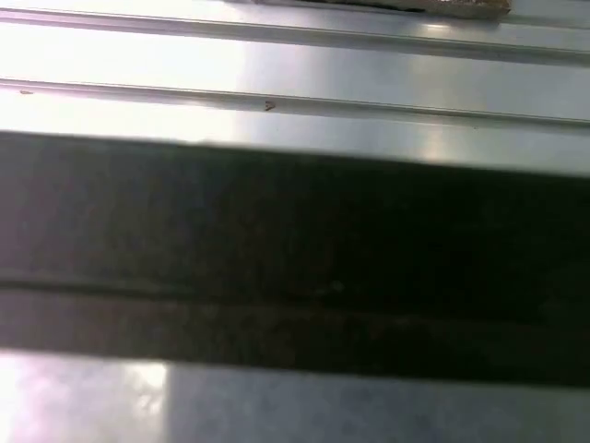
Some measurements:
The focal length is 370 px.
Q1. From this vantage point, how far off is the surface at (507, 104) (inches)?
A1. 7.8 inches

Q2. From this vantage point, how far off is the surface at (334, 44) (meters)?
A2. 0.201 meters

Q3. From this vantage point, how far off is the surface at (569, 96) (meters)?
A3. 0.199 meters

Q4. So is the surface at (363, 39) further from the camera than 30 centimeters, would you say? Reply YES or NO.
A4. NO

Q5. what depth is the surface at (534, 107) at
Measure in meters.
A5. 0.199 meters

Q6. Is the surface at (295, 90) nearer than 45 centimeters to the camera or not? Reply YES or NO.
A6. YES

